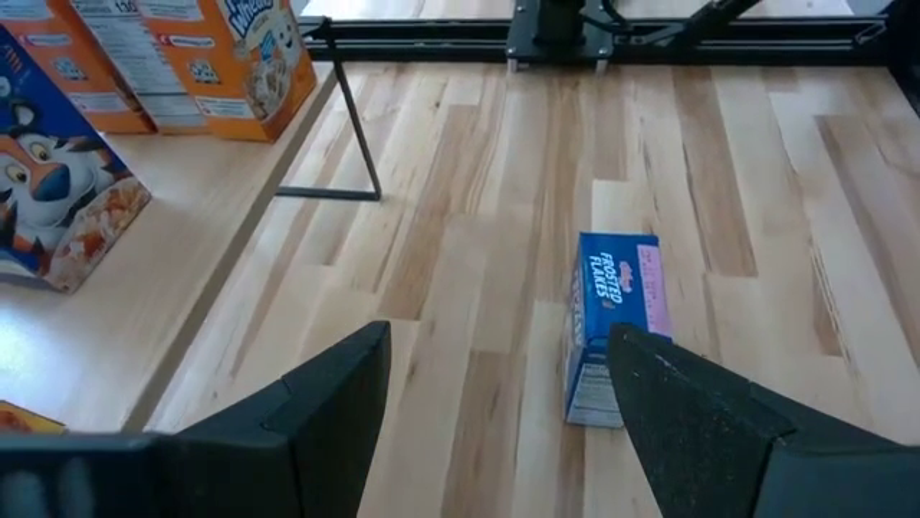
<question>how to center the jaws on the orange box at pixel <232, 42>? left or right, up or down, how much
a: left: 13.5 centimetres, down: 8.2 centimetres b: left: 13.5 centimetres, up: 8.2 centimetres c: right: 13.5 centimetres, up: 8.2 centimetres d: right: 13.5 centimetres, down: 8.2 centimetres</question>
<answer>b</answer>
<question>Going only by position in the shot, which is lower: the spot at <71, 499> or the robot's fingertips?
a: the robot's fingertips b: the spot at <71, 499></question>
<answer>b</answer>
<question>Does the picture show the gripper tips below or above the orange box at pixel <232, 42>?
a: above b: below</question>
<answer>b</answer>
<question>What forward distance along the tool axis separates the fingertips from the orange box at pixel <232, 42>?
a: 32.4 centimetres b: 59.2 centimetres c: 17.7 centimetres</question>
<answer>c</answer>
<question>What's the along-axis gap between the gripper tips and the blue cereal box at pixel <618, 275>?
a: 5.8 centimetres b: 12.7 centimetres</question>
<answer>b</answer>
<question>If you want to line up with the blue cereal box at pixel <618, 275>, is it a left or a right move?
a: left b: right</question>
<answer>b</answer>
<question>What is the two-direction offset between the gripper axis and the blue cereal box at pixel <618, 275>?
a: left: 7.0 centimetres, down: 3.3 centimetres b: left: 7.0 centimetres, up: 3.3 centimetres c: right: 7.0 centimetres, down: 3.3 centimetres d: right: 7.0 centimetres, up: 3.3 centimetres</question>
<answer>c</answer>
